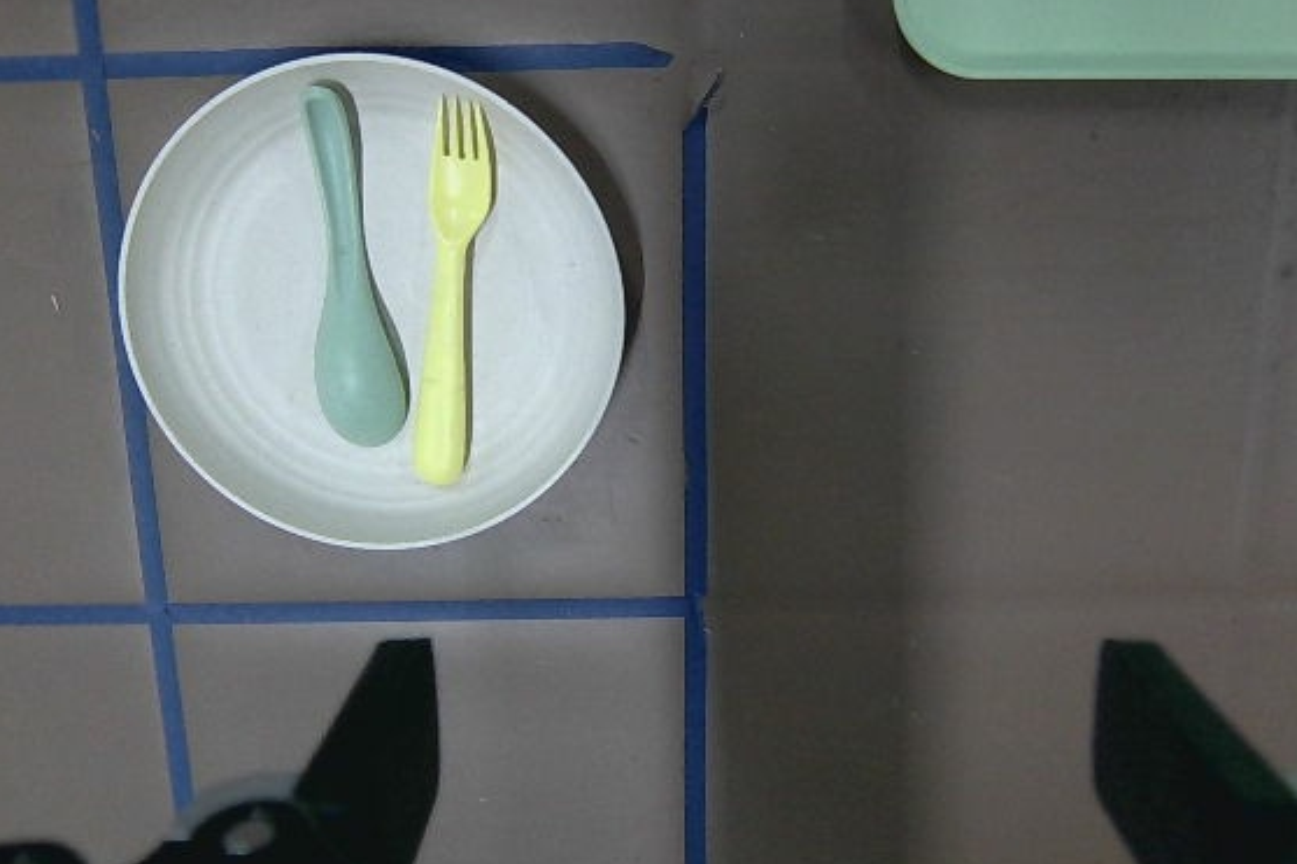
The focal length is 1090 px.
Let's figure out how wide the plate located at x=224, y=241 is.
Answer:
20.0 cm
Could you work out the distance between the grey-green spoon located at x=359, y=357 and the plate located at x=224, y=241?
Answer:
7.3 cm
